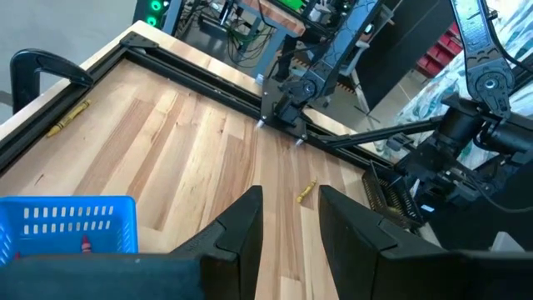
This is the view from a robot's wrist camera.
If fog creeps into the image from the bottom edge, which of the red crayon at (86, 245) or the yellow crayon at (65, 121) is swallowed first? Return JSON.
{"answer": "the red crayon"}
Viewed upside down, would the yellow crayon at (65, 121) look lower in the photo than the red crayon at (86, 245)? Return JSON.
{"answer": "yes"}
